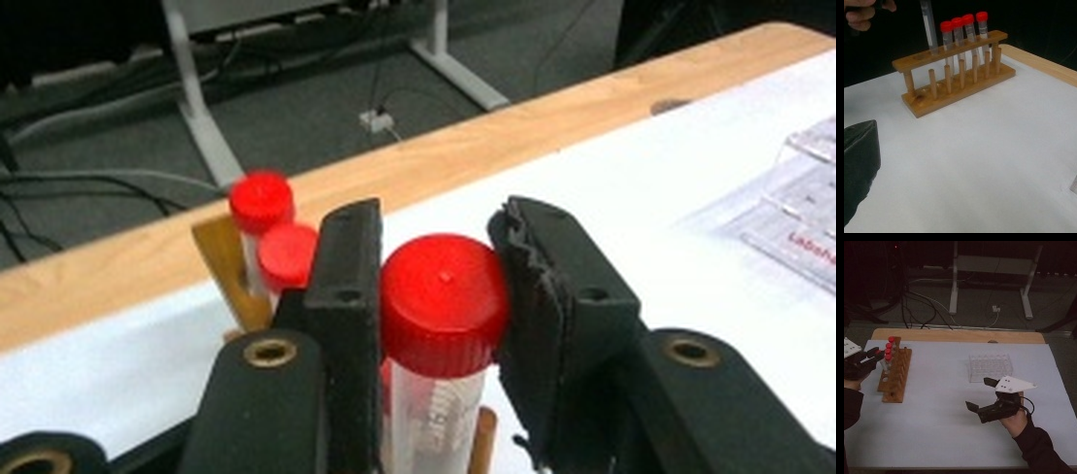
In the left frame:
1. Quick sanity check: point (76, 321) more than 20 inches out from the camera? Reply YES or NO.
NO
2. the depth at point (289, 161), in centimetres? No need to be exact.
Roughly 155 centimetres
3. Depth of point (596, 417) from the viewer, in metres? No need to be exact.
Roughly 0.08 metres
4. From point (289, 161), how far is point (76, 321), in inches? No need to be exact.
Roughly 48 inches
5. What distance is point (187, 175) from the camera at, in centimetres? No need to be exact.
Roughly 152 centimetres
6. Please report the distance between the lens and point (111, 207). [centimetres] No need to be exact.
Roughly 142 centimetres
